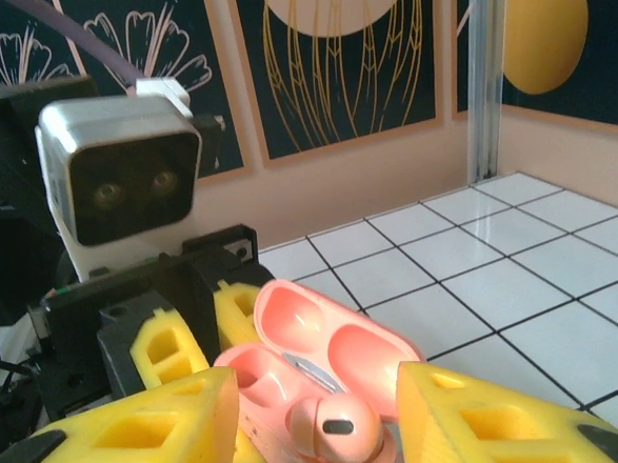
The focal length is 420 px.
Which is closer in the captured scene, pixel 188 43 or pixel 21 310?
pixel 21 310

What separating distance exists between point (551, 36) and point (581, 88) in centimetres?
9.2

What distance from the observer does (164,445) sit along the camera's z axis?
6.0cm

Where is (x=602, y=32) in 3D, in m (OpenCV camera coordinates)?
(0.377, -0.256, 0.533)

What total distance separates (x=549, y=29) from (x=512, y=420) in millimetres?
698

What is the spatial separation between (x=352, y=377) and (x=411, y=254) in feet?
1.543

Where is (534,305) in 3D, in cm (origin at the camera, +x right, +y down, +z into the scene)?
(23.8, 7.8, 43.7)

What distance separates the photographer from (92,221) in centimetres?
12.7

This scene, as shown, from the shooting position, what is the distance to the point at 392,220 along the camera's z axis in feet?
2.159

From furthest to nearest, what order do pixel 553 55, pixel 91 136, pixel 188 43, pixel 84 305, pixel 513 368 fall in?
pixel 553 55
pixel 188 43
pixel 513 368
pixel 84 305
pixel 91 136

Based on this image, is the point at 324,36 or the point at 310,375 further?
the point at 324,36

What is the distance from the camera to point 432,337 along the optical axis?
42.2 cm

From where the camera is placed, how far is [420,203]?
2.263 ft

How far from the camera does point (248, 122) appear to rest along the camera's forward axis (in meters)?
0.639

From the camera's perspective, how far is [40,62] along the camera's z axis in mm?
524

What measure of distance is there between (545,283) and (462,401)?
46.2cm

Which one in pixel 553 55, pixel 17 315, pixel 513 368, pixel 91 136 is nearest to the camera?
pixel 91 136

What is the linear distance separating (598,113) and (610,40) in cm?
9.1

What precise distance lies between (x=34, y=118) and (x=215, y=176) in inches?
18.62

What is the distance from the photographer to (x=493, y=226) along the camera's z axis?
1.931 ft

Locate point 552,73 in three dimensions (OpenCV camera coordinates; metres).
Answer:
(0.363, -0.236, 0.617)

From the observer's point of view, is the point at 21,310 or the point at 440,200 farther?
the point at 440,200

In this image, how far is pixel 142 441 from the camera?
72 millimetres
